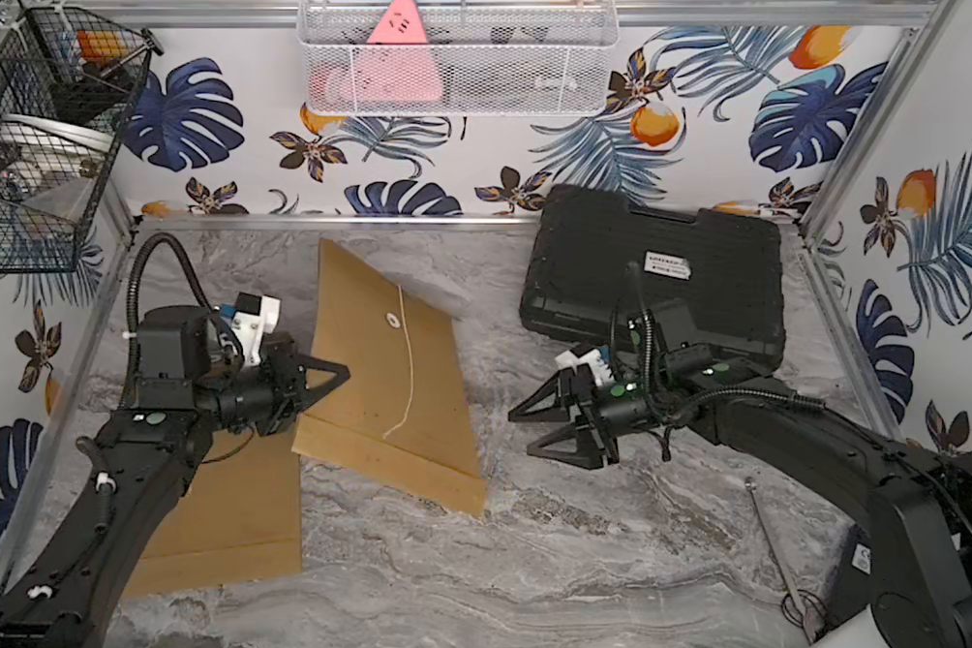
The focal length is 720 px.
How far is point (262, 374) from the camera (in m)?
0.732
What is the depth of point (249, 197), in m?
1.262
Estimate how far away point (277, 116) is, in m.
1.120
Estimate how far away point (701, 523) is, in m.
0.913
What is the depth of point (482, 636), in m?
0.828
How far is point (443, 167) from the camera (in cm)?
119.8
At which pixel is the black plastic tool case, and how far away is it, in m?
(707, 280), 1.068 m
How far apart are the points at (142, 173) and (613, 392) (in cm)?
87.2
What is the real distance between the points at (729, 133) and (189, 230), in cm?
90.3
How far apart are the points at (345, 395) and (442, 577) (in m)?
0.261
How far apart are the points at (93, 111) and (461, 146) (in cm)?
53.6
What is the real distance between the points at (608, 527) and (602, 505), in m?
0.030
